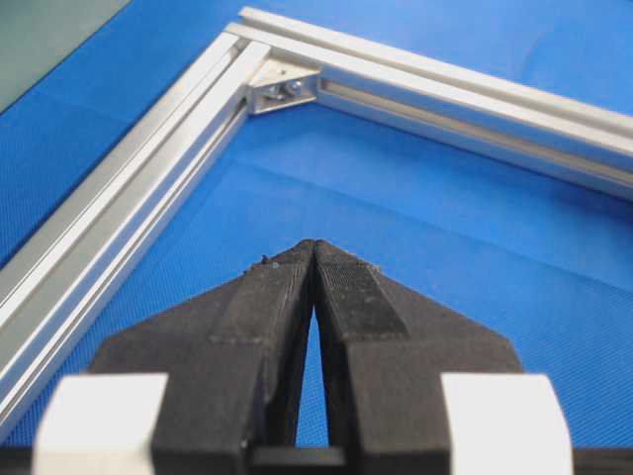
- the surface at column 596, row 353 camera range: 25.7 cm
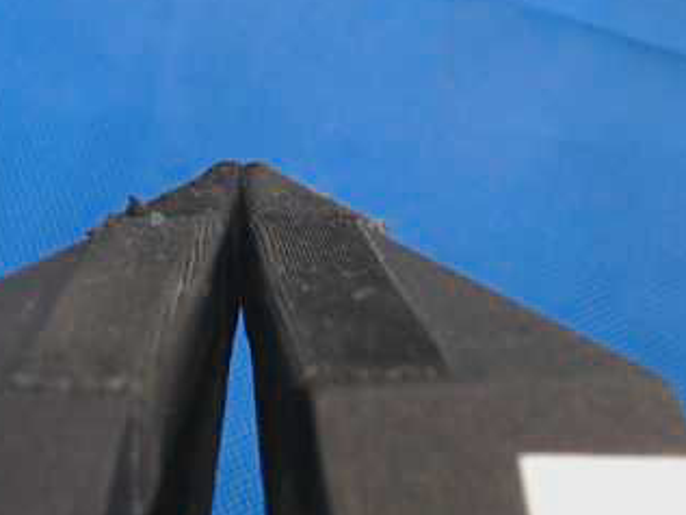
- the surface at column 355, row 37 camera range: 28.8 cm
